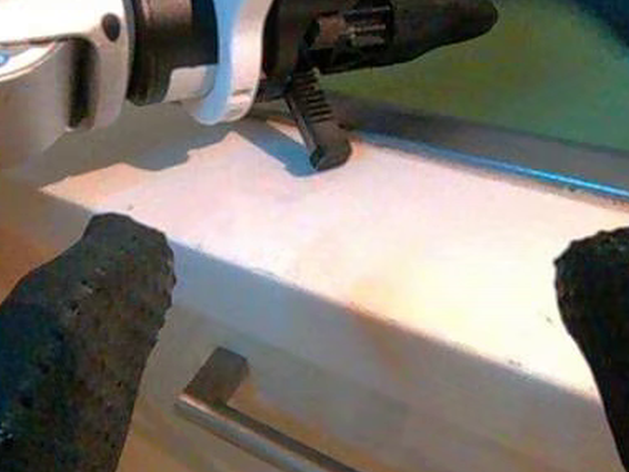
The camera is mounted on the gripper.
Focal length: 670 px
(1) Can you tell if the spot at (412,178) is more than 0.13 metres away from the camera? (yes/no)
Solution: Yes.
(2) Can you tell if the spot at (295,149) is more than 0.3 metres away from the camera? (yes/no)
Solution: No.
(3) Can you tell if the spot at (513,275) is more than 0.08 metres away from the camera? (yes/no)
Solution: Yes.
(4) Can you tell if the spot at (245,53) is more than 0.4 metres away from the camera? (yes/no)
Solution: No.
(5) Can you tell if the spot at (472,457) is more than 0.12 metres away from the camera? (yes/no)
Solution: Yes.
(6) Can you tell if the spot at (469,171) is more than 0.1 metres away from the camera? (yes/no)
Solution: Yes.
